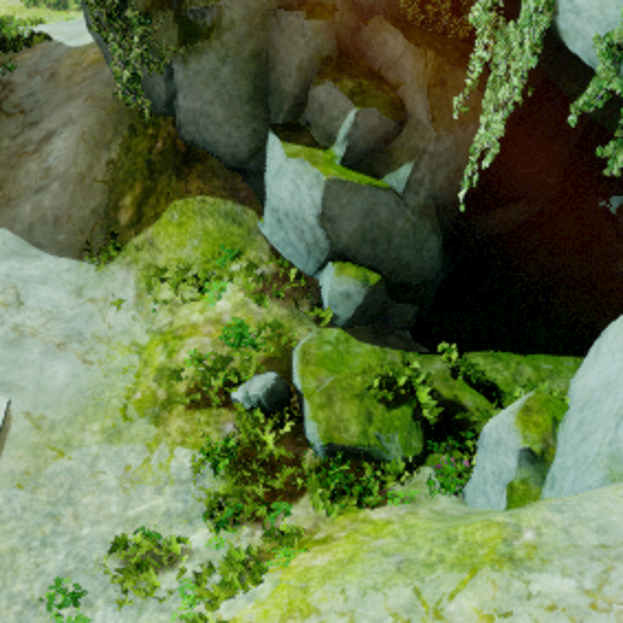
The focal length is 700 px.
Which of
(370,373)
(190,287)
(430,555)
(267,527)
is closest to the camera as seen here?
(430,555)

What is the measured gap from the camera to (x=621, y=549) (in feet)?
20.5

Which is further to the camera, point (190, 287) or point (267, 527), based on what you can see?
point (190, 287)

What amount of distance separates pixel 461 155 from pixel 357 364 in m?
4.26

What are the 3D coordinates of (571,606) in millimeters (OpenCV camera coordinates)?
(2432, 2755, 6011)

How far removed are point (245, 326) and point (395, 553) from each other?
6.53 m

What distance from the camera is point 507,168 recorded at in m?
15.8

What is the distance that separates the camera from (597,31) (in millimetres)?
8890

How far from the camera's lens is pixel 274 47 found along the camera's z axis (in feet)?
46.7

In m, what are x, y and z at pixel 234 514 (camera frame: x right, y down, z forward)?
(-1.27, 3.43, 11.52)

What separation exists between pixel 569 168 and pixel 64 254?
43.3 feet

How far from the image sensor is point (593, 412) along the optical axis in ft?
28.2

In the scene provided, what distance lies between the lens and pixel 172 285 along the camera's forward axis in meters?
14.8

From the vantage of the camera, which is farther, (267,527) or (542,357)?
(542,357)

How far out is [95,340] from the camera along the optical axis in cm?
1458

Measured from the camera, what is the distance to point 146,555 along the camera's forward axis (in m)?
11.1

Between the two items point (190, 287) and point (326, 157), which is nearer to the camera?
point (326, 157)

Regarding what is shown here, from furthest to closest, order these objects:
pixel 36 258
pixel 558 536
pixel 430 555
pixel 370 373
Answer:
pixel 36 258, pixel 370 373, pixel 430 555, pixel 558 536

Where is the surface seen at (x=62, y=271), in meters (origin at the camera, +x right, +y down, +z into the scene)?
(-5.18, -0.66, 15.87)

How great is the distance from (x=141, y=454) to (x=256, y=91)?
7.21 metres

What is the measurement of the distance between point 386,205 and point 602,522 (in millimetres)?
8271

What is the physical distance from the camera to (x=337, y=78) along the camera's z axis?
13.3 metres

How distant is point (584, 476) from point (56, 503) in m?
8.56
